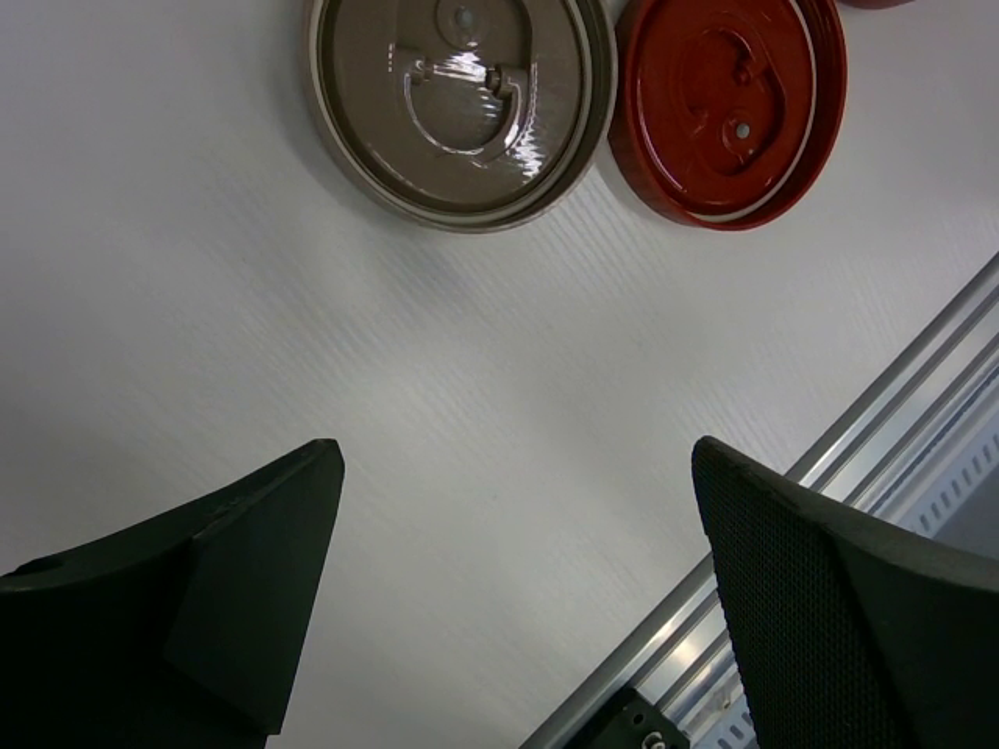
(1) Which direction, left or right, is a sideways-moving arm going if it passes over the red lid located at column 734, row 85 before the brown lid located at column 465, row 108? Return JSON.
Solution: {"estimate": "left"}
(2) If the red lid located at column 734, row 85 were nudged slightly to the left in the image, would the gap between it and the brown lid located at column 465, row 108 in the photo shrink? Return JSON.
Solution: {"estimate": "yes"}
